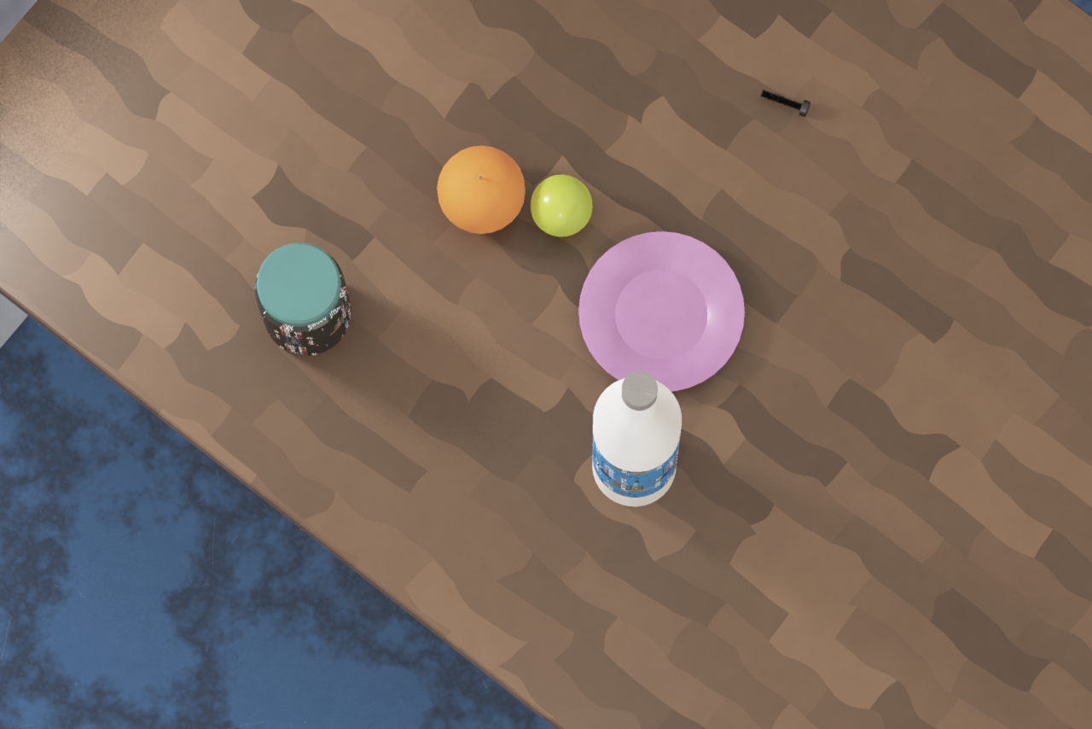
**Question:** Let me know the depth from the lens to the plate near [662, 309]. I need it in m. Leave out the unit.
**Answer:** 3.28

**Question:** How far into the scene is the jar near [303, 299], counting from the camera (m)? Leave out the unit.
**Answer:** 3.17

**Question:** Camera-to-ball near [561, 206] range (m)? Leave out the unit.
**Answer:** 3.25

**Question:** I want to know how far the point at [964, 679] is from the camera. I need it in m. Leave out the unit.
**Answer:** 3.20

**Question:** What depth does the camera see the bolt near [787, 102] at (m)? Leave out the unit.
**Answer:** 3.32

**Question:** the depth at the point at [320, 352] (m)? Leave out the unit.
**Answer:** 3.27

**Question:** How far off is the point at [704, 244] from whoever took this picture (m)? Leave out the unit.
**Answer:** 3.28

